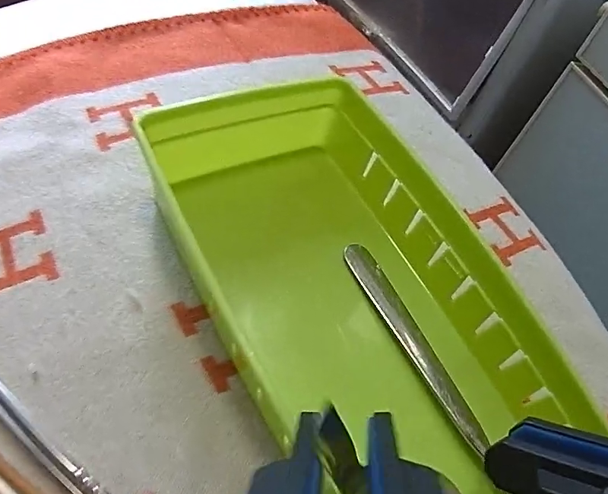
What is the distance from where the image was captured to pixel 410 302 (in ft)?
0.741

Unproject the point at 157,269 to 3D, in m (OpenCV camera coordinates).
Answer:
(-0.068, 0.009, 0.211)

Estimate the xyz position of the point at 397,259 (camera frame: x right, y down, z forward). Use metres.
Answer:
(0.048, 0.006, 0.239)

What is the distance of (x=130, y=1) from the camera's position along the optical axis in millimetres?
353

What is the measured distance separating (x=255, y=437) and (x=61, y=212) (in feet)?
0.483

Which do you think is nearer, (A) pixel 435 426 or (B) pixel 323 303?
(A) pixel 435 426

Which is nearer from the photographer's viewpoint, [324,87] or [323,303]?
[323,303]

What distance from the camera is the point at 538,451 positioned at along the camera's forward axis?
0.121 m

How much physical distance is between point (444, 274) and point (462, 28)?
0.600 m

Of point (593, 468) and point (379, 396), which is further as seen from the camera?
point (379, 396)

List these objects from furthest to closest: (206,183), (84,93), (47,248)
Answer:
(84,93) > (206,183) > (47,248)

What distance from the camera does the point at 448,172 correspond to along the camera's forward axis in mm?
292

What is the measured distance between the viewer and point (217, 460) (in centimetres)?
16.8

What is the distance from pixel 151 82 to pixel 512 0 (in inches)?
21.46

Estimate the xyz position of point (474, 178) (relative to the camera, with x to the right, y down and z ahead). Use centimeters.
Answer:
(11.2, -4.8, 29.5)

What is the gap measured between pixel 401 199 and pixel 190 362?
13.0 centimetres

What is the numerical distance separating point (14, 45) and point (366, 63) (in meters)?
0.285

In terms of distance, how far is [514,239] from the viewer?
271 millimetres

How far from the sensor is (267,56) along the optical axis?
32.7 centimetres

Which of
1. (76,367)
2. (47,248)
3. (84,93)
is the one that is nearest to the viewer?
(76,367)

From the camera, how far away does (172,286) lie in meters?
0.207

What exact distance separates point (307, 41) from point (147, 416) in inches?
11.79

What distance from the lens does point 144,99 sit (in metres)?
0.276
